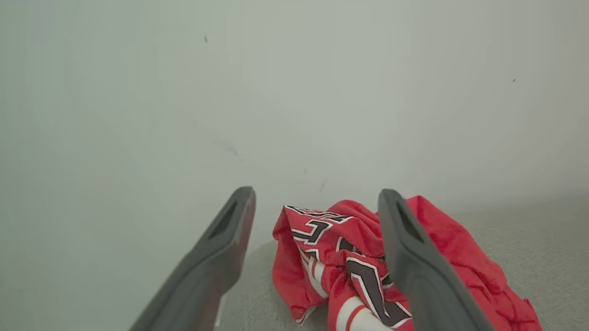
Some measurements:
Camera distance of the surface at x=379, y=27?
[A] 2.996 metres
[B] 0.910 metres
[C] 1.651 metres
[D] 0.502 metres
-> [D] 0.502 metres
How much greater is the camera distance to the surface at x=574, y=191 than to the surface at x=163, y=10?
[A] 0.252 metres
[B] 0.407 metres
-> [A] 0.252 metres
Depth to the surface at x=454, y=167, please.
[A] 0.614 metres
[B] 0.172 metres
[C] 0.325 metres
-> [A] 0.614 metres
the depth at the surface at x=431, y=189?
[A] 0.622 metres
[B] 1.296 metres
-> [A] 0.622 metres
farther from camera: the surface at x=18, y=166 or the surface at x=116, y=271?
[A] the surface at x=18, y=166
[B] the surface at x=116, y=271
-> [B] the surface at x=116, y=271
What is the direct line distance between the surface at x=379, y=27 and the surface at x=454, y=167?
[A] 0.314 metres
[B] 0.196 metres
-> [A] 0.314 metres
